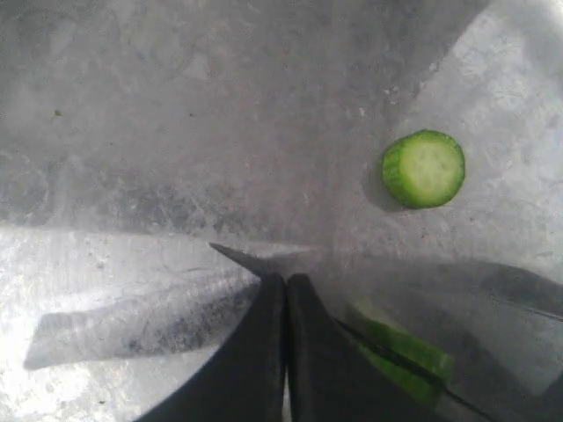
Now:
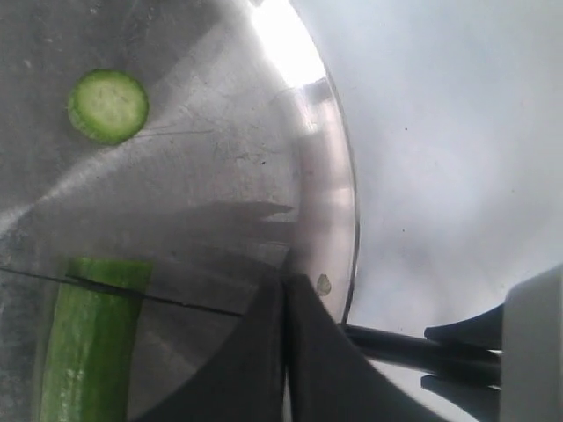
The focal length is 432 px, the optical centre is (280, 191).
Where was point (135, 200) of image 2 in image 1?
[421, 270]
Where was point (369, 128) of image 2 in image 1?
out of view
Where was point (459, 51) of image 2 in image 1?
out of view
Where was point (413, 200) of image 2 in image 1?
out of view
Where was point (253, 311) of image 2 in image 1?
on the gripper
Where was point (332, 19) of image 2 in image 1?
out of view
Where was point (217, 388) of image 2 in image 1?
on the gripper
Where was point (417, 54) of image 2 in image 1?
out of view
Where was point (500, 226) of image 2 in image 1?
out of view
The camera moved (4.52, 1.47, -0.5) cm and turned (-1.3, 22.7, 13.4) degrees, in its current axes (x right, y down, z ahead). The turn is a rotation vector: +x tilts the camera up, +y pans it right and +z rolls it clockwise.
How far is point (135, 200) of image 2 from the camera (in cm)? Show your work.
Same point in image 1: (421, 270)
Lens distortion: small
Without the rotation = (421, 270) rotated by (1.3, -22.7, -13.4) degrees = (259, 243)
Shift in x = 259 − 135 = 124 px
Pixels from centre = 259 − 280 = -21 px
Depth = (focal length × move right − pixels from centre × move ahead) / shift = (432 × 4.52 − (-21) × (-0.5)) / 124 = (1952.64 − 10.5) / 124 = 1942.14 / 124 = 15.7 cm
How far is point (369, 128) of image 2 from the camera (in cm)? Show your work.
Same point in image 1: out of view, so can't triangulate
Estimated depth ≈ 23.8 cm
